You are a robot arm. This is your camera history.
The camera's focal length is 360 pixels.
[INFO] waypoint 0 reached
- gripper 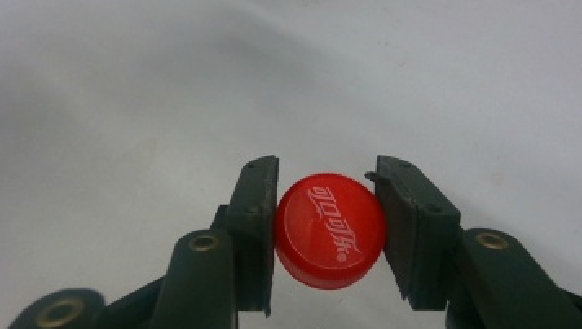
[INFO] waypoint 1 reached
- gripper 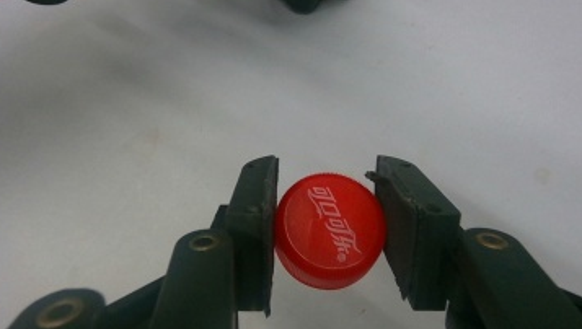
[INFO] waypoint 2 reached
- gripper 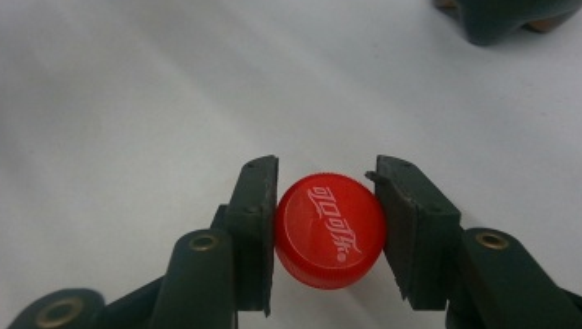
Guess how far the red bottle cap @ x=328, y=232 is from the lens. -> 8.3 centimetres.
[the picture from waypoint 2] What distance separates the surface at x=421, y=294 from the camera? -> 7.6 centimetres.
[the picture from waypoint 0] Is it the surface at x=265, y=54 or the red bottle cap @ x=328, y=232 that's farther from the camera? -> The surface at x=265, y=54.
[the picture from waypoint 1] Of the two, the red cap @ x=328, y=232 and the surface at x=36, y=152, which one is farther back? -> The surface at x=36, y=152.
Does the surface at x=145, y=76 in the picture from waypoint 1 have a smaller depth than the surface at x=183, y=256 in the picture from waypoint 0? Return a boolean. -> False
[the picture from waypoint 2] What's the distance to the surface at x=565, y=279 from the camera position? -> 11.2 centimetres.
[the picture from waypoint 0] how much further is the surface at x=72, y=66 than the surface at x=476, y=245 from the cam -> 17.4 centimetres.
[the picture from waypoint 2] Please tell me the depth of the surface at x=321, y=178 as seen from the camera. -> 8.8 centimetres.
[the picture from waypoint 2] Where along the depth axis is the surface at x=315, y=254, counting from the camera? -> 8.1 centimetres.
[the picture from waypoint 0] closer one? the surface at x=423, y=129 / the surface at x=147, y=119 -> The surface at x=423, y=129.
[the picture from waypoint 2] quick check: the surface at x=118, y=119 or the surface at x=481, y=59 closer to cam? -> The surface at x=481, y=59.
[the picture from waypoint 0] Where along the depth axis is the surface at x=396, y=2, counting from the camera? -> 21.2 centimetres.
